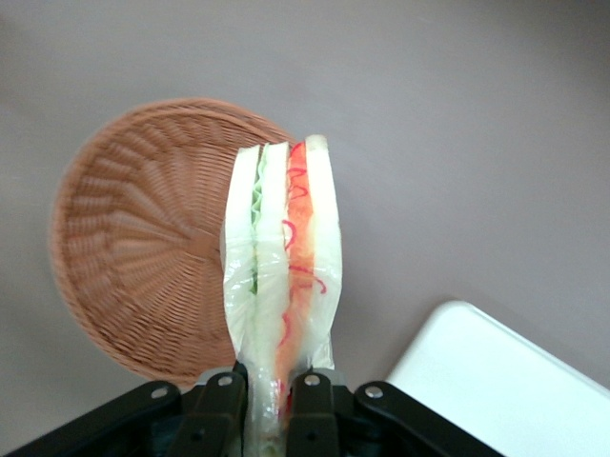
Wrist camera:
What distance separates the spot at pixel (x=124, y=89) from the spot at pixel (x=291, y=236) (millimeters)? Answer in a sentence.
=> The 3D distance between the spot at pixel (x=124, y=89) and the spot at pixel (x=291, y=236) comes to 371 mm.
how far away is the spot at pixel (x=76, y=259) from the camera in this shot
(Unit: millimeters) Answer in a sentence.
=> Measured from the camera, the spot at pixel (x=76, y=259) is 385 mm away.
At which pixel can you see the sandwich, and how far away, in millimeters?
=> (x=283, y=257), 134 mm
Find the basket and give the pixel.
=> (x=143, y=248)
